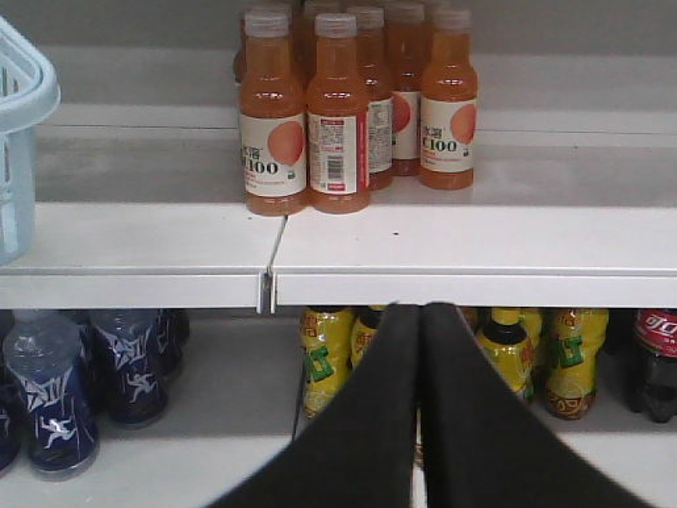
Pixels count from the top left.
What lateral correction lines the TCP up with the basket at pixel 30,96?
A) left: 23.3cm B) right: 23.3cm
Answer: A) left: 23.3cm
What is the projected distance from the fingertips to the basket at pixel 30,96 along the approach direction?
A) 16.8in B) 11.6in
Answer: B) 11.6in
